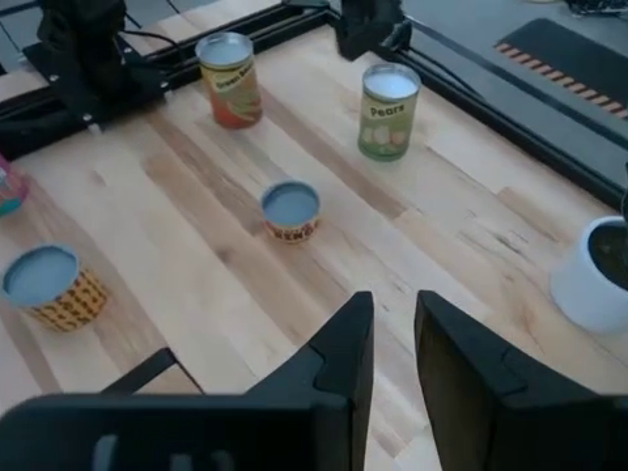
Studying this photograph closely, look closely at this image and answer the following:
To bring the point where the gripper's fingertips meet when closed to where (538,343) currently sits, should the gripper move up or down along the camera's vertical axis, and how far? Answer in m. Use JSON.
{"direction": "down", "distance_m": 0.089}

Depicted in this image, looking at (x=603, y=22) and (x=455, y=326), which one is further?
(x=603, y=22)

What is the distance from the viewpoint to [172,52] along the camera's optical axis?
26.79 inches

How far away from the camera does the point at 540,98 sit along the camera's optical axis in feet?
6.416

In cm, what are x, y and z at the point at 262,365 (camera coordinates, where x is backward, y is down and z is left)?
(-40.0, 12.1, 4.7)

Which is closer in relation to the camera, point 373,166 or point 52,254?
point 52,254

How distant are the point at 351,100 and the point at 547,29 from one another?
238.2cm

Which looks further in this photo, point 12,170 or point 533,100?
point 533,100

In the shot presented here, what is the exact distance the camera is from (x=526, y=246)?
0.464m

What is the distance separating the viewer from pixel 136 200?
0.521 metres

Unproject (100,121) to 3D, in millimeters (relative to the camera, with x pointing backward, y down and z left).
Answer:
(-584, -150, 278)

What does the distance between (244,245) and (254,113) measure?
0.673 feet

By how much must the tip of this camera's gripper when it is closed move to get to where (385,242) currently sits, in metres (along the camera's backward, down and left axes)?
(-0.367, -0.011, -0.060)

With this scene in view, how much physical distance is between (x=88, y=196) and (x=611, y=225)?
1.897 feet

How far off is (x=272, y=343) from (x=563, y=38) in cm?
266.9

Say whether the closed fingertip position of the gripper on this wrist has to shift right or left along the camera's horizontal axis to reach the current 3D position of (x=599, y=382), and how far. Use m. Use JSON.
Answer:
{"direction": "right", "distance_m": 0.249}

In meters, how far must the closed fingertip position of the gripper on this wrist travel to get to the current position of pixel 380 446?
0.297

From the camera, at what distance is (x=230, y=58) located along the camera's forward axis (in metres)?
0.528

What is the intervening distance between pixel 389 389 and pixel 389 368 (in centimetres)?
1.9

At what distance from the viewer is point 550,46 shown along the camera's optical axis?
2.224 meters

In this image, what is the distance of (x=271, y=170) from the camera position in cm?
54.3

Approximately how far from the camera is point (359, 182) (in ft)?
1.732

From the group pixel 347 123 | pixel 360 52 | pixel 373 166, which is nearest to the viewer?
pixel 360 52

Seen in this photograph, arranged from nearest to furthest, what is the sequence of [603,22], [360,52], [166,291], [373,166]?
[360,52]
[166,291]
[373,166]
[603,22]

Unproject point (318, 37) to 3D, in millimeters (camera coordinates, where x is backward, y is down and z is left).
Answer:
(-718, -335, -9)

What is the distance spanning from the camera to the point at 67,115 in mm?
587

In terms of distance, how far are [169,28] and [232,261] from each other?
492 mm
